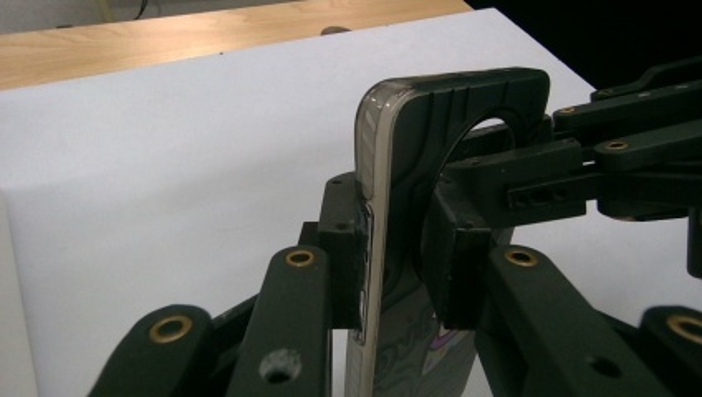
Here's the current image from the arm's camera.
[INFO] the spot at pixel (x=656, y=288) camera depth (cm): 28.3
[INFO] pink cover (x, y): Not found
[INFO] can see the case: Yes
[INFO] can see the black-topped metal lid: No
